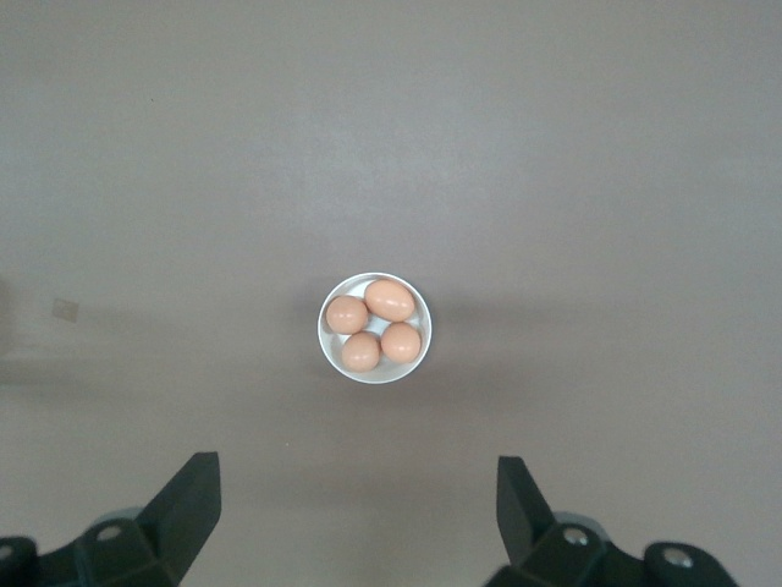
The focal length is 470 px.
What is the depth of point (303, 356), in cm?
55.1
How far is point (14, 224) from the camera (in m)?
0.537
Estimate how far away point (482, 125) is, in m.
0.510
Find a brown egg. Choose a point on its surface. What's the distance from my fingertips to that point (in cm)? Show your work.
Where the fingertips would meet: at (362, 467), depth: about 16.4 cm
Brown egg: at (389, 300), depth: about 49.6 cm
Forward = object depth - fingertip depth = 49.6 - 16.4 = 33.2 cm
Right of the fingertips: about 0.6 cm
Down from the fingertips: about -5.5 cm
Straight-line distance = sqrt(forward^2 + right^2 + down^2) = sqrt(33.2^2 + 0.6^2 + (-5.5)^2) = 33.7 cm
